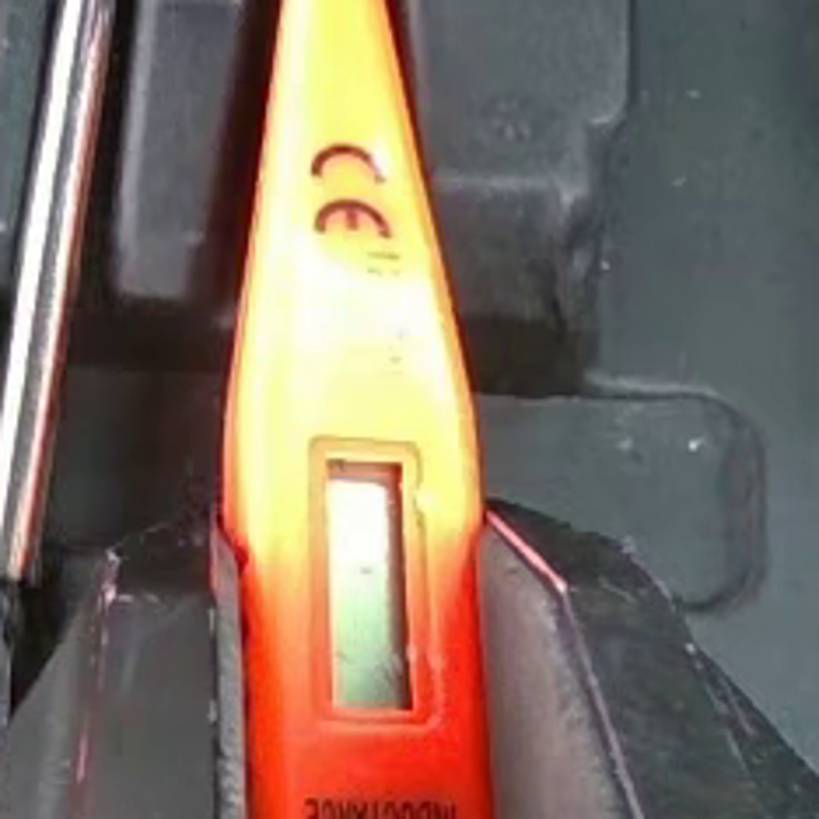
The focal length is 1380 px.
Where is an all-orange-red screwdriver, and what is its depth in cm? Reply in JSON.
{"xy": [337, 512], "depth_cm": 8.9}
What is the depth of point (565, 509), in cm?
11.6
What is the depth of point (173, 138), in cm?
11.1
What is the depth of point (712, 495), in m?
0.116
